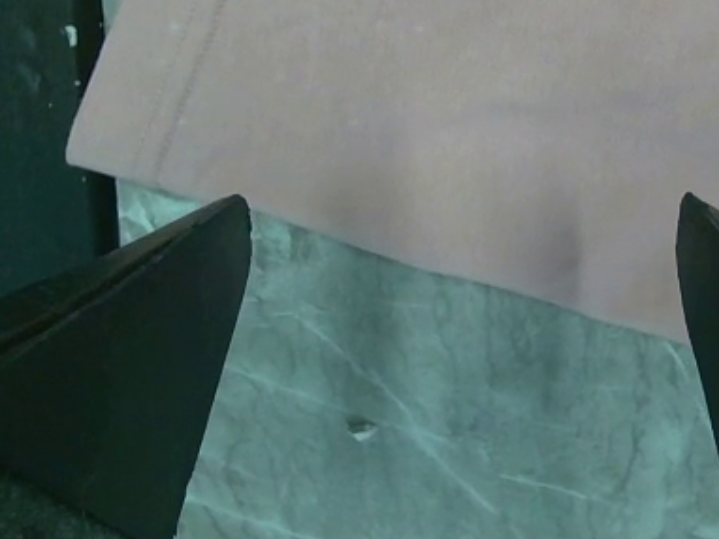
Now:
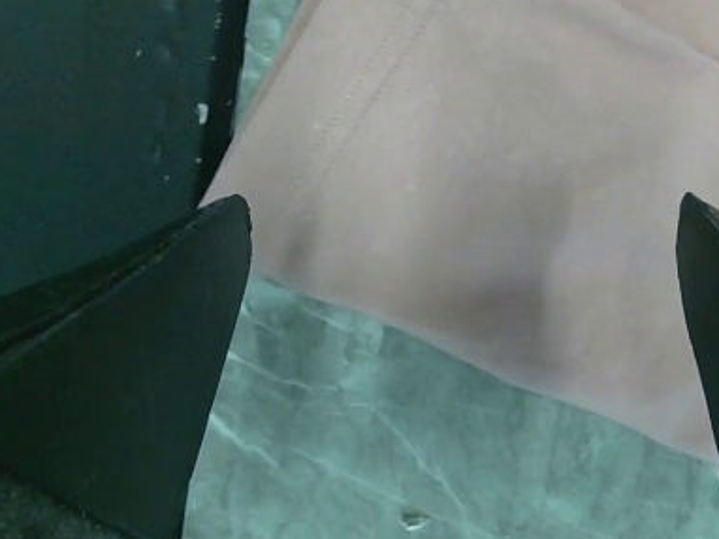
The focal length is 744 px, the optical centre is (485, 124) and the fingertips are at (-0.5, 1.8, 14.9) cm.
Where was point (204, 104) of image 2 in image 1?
[71, 26]
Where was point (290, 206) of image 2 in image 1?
[162, 113]
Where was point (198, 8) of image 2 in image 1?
out of view
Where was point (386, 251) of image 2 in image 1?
[266, 147]
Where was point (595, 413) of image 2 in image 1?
[524, 296]
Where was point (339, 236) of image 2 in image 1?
[216, 138]
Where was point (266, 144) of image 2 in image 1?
[128, 55]
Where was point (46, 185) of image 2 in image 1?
out of view
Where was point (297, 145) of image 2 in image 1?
[159, 50]
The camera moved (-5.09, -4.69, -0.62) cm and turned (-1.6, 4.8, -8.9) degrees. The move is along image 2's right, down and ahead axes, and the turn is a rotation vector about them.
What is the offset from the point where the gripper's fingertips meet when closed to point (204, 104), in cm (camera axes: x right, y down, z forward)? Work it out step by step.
Same point in image 1: (71, 26)
Lens distortion: small
With the camera's turn undone = (71, 26) rotated by (1.6, -4.8, 8.9) degrees = (6, -72)
Disparity in x = 6 - 204 = -198 px
Pixels from centre = 6 - 485 = -479 px
Depth = (focal length × move right - pixels from centre × move ahead) / disparity = (744 × (-5.09) - (-479) × (-0.62)) / (-198) = (-3786.96 - 296.98) / (-198) = -4083.94 / (-198) = 20.6 cm
Right of the camera = (x - centre x) × depth / focal length = (204 - 485) × 20.6 / 744 = -7.8 cm
Down from the camera = (y - centre y) × depth / focal length = (104 - 124) × 20.6 / 744 = -0.6 cm
From the fingertips = (right, down, depth) - fingertips = (-7.8, -0.6, 20.6) - (-0.5, 1.8, 14.9) = (-7.3, -2.4, 5.7) cm
Would closing now pinch that exact spot? no
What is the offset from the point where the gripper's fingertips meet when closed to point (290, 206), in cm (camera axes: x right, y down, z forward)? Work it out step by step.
Same point in image 1: (162, 113)
Lens distortion: small
With the camera's turn undone = (162, 113) rotated by (1.6, -4.8, 8.9) degrees = (92, 34)
Disparity in x = 92 - 290 = -198 px
Pixels from centre = 92 - 485 = -393 px
Depth = (focal length × move right - pixels from centre × move ahead) / disparity = (744 × (-5.09) - (-393) × (-0.62)) / (-198) = (-3786.96 - 243.66) / (-198) = -4030.62 / (-198) = 20.4 cm
Right of the camera = (x - centre x) × depth / focal length = (290 - 485) × 20.4 / 744 = -5.3 cm
Down from the camera = (y - centre y) × depth / focal length = (206 - 124) × 20.4 / 744 = 2.2 cm
From the fingertips = (right, down, depth) - fingertips = (-5.3, 2.2, 20.4) - (-0.5, 1.8, 14.9) = (-4.8, 0.4, 5.5) cm
Would closing now pinch that exact spot? no
